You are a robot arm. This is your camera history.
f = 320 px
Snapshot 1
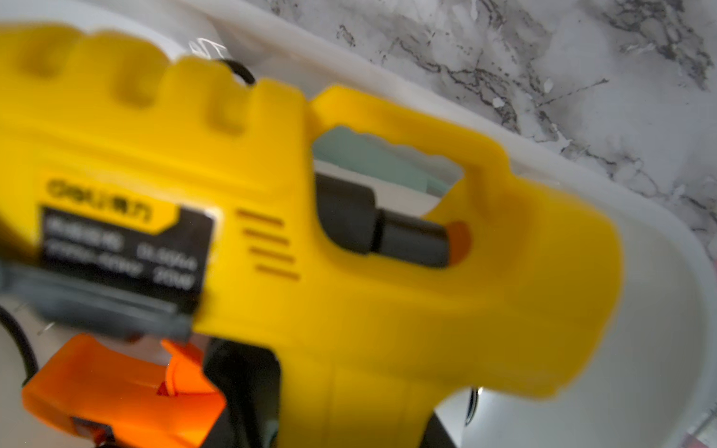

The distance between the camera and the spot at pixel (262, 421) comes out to 6.8 cm.
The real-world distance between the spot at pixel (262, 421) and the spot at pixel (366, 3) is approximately 14.0 cm.
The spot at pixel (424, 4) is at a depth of 13.3 cm.
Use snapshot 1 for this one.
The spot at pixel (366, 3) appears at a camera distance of 12.9 cm.
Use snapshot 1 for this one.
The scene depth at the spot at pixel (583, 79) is 15.2 cm.
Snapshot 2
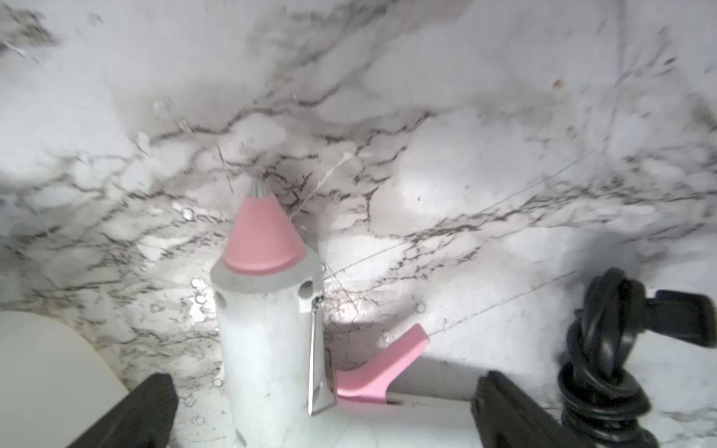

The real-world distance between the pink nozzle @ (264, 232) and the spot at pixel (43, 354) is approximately 10.9 cm.
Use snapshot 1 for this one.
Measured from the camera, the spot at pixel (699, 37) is 15.8 cm away.
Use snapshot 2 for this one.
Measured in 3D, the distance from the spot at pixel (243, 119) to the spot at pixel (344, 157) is 4.5 cm.
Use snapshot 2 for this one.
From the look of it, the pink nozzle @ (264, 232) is 11.0 cm from the camera.
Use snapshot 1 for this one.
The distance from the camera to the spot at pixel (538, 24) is 14.4 cm.
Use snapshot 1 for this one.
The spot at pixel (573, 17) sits 14.6 cm from the camera.
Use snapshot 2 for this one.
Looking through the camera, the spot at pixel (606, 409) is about 15.9 cm away.
